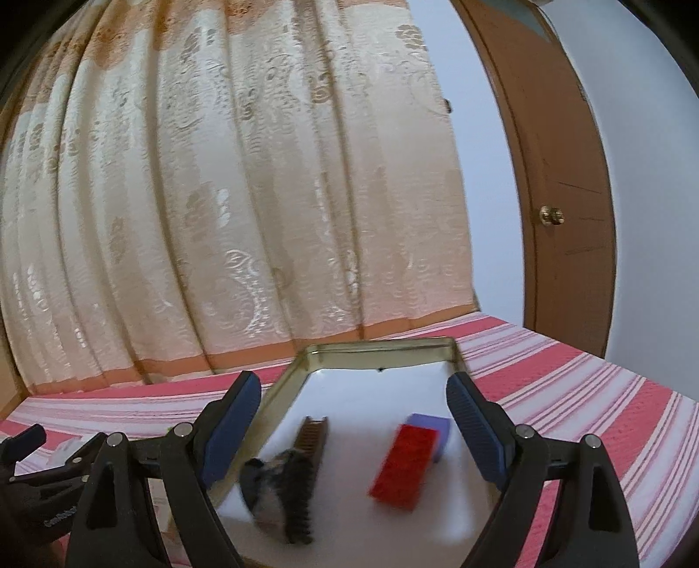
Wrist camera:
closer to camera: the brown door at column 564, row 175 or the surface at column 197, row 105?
the surface at column 197, row 105
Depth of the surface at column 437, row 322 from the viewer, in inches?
20.1 inches
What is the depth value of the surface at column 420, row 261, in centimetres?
46.4 centimetres
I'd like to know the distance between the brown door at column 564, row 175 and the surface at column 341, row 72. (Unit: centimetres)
80.8 centimetres
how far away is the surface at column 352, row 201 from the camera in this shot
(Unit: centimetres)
39.0 centimetres
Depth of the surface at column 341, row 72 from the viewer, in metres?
0.312 metres
